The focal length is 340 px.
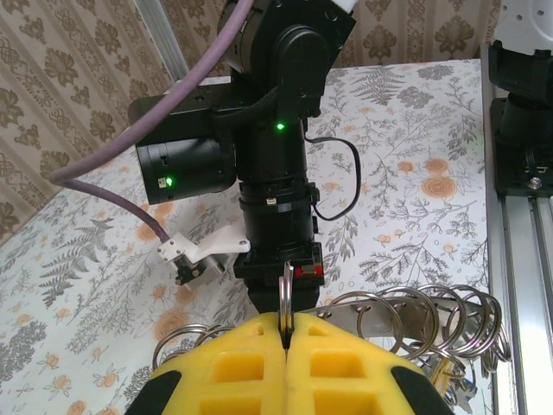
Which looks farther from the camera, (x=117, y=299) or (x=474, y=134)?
(x=474, y=134)

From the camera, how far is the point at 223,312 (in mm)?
371

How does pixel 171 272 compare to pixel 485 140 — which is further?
pixel 485 140

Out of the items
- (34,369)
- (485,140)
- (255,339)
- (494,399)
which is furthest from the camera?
(485,140)

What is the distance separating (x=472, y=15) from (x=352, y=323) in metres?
0.697

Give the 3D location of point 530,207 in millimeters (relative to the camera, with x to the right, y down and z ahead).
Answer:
(280, -1, 372)

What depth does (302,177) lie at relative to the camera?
0.257 m

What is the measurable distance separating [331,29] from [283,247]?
6.06 inches

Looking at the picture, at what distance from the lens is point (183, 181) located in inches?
8.74

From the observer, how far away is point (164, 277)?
0.426 m

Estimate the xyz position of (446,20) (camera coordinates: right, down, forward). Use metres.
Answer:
(0.316, -0.356, 0.631)

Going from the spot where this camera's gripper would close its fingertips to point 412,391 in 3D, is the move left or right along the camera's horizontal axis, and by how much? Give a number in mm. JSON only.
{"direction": "right", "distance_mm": 20}

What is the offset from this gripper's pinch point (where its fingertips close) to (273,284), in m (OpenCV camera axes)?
(-0.006, 0.025, 0.165)

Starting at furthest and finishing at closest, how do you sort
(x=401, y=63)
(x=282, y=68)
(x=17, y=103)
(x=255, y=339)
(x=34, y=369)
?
(x=401, y=63) > (x=17, y=103) > (x=34, y=369) > (x=282, y=68) > (x=255, y=339)

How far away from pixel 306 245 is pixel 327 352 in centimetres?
19.9

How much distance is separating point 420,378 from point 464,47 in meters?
0.765

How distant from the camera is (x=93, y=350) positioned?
1.233 ft

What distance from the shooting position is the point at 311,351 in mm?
69

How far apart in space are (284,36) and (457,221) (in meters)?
0.297

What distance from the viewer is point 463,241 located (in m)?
0.360

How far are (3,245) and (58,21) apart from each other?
43.5 cm

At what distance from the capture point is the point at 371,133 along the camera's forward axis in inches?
20.85

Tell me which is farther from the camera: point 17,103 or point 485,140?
point 17,103

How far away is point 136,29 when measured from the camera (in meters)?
0.813

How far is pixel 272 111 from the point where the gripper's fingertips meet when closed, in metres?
0.157

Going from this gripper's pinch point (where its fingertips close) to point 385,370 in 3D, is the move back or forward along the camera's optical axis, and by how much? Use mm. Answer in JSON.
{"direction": "back", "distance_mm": 31}

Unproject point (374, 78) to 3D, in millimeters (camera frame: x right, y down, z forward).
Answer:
(185, -252, 650)
